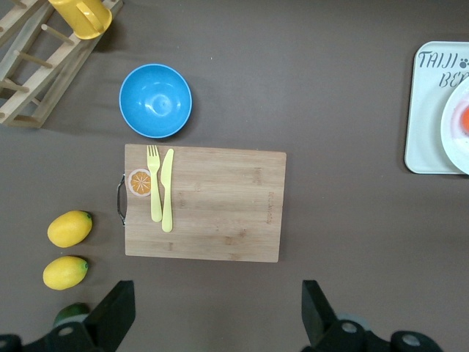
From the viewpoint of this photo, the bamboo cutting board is 59 centimeters away.
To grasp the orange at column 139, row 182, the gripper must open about 5 centimeters.
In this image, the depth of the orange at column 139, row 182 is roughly 58 centimeters.
